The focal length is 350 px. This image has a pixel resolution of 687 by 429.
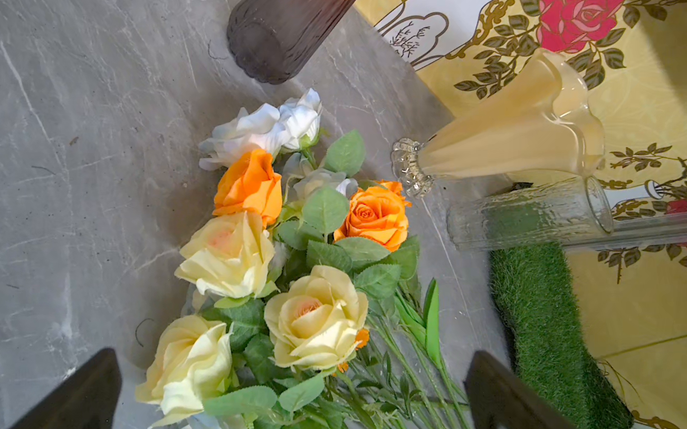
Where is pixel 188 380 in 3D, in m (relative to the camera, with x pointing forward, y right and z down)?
(0.240, -0.107, 0.105)

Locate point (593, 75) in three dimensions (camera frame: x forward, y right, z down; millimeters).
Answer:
(652, 418, -226)

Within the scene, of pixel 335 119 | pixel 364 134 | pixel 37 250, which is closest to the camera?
pixel 37 250

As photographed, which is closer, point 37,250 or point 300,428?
point 37,250

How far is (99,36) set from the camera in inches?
11.32

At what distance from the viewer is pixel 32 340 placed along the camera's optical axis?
23.0 cm

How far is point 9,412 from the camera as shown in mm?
217

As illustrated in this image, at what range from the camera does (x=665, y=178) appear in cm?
81.3

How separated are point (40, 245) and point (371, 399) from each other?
0.37 meters

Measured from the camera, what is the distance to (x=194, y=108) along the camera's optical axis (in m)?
0.34

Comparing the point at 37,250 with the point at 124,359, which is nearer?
the point at 37,250

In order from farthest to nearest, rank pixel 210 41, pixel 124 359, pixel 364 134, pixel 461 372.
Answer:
pixel 461 372 > pixel 364 134 > pixel 210 41 > pixel 124 359

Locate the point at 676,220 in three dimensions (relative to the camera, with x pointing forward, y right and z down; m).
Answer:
(0.876, 0.692, 0.002)

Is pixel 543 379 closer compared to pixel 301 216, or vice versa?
pixel 301 216

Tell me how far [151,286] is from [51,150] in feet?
0.44

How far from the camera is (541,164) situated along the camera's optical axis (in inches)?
17.14

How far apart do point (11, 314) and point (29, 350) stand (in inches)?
1.06

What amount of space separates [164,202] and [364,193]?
0.641ft

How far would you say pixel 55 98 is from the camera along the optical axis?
0.26m

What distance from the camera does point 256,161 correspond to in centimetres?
30.4

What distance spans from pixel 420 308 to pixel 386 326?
0.290 feet

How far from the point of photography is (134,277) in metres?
0.28

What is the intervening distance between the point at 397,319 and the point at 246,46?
0.37 meters
